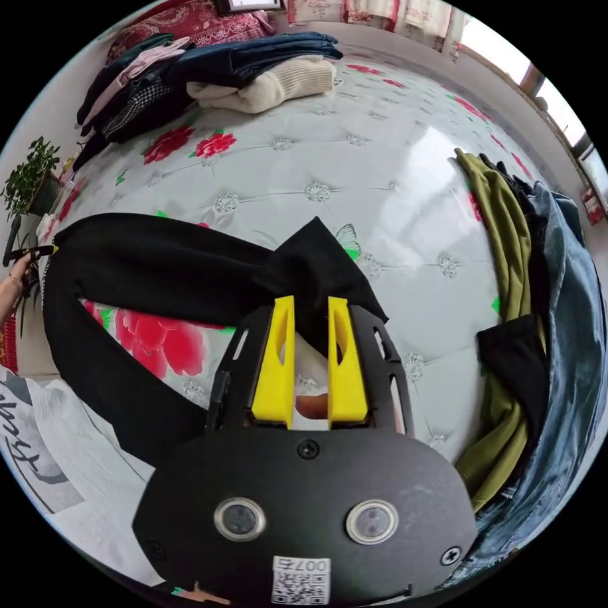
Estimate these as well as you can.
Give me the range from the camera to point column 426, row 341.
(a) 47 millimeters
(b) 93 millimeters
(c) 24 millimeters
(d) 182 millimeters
d
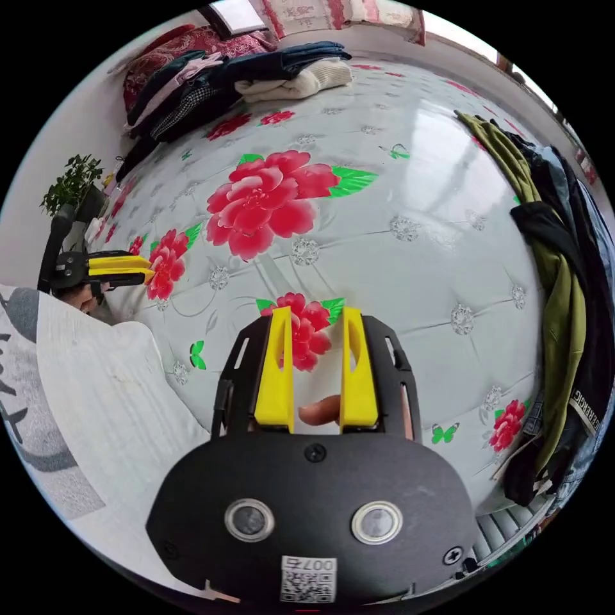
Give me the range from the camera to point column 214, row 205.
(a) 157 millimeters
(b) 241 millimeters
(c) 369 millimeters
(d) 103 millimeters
b
